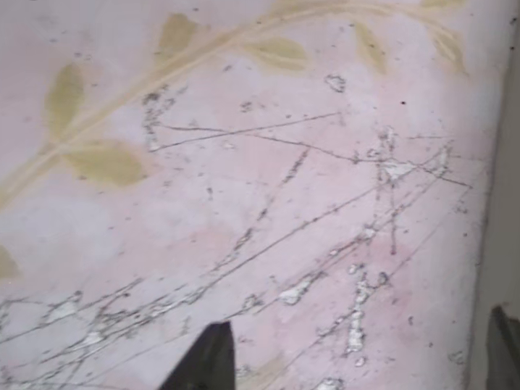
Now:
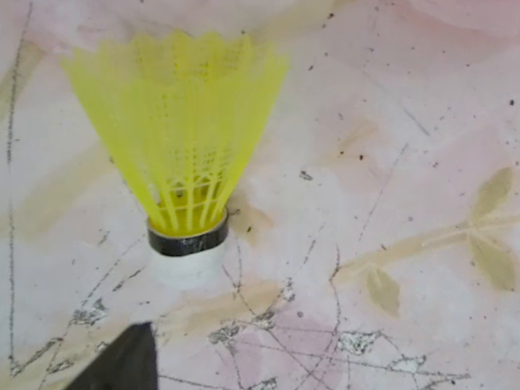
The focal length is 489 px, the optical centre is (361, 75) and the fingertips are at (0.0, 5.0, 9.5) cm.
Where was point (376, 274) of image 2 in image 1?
out of view
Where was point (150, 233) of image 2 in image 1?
out of view
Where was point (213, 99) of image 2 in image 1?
out of view
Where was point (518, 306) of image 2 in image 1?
[160, 188]
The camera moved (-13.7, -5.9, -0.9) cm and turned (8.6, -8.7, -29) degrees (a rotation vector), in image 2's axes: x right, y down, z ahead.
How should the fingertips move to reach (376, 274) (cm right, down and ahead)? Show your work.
Same point in image 1: out of view, so can't triangulate
Depth by eye ≈ 19.6 cm
Right of the camera ≈ 0.6 cm
Down from the camera ≈ 7.5 cm
From the fingertips = (right, down, depth) − fingertips = (0.6, 7.5, 19.6) − (0.0, 5.0, 9.5) = (0.6, 2.5, 10.1) cm
Between the fingers? no
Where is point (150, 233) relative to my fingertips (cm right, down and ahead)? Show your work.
Same point in image 1: out of view, so can't triangulate
Depth by eye ≈ 15.7 cm
Right of the camera ≈ -6.8 cm
Down from the camera ≈ 4.7 cm
From the fingertips = (right, down, depth) − fingertips = (-6.8, 4.7, 15.7) − (0.0, 5.0, 9.5) = (-6.8, -0.3, 6.2) cm
Between the fingers? no
